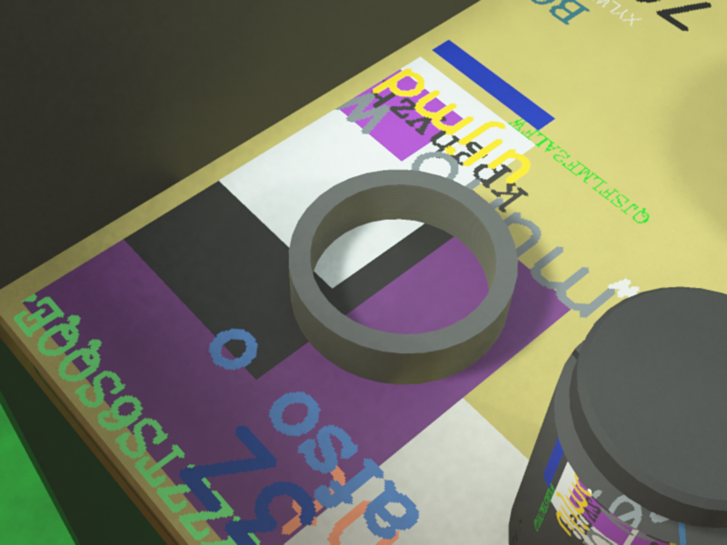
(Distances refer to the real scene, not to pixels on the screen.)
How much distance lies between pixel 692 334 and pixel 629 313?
18 mm

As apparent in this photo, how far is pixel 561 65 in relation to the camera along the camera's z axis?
20.66 inches

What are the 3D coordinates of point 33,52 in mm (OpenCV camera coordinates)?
(-117, -78, 367)

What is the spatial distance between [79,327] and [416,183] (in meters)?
0.15

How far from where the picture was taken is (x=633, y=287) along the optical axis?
445 millimetres

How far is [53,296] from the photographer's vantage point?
434 mm

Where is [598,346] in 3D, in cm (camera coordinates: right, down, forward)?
(6.5, 2.0, 28.6)

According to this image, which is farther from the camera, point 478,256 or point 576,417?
point 478,256

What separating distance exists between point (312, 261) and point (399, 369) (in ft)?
0.21

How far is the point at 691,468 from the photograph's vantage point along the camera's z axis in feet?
0.87

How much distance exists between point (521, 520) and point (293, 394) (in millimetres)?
108

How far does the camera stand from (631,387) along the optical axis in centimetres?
27.9

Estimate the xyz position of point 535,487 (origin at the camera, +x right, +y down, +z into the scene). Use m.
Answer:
(0.054, 0.067, 0.323)

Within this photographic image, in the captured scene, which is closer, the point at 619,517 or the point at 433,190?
the point at 619,517

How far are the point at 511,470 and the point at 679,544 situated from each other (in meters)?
0.12

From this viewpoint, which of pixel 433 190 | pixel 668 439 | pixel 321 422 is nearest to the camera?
pixel 668 439

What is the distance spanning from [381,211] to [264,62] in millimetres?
84

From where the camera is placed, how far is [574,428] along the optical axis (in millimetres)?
286

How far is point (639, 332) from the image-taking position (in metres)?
0.29

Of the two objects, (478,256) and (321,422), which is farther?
(478,256)

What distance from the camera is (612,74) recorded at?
52.2cm

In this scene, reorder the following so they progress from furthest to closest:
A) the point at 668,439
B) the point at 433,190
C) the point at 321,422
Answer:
the point at 433,190 > the point at 321,422 > the point at 668,439

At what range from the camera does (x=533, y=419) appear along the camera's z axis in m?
0.41
